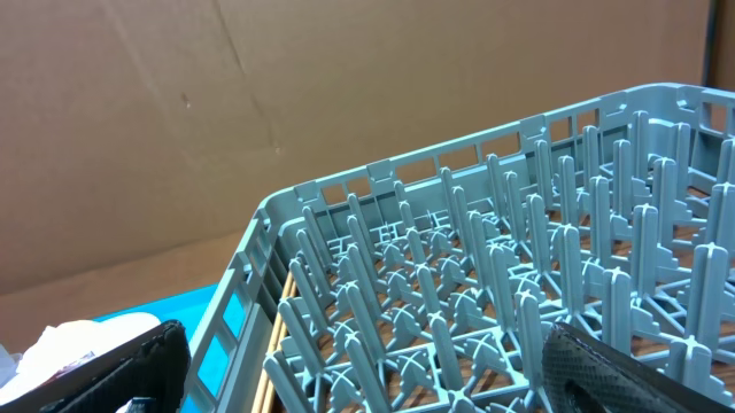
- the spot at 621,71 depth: 22.2 inches
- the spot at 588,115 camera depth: 18.0 inches
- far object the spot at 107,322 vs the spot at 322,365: the spot at 107,322
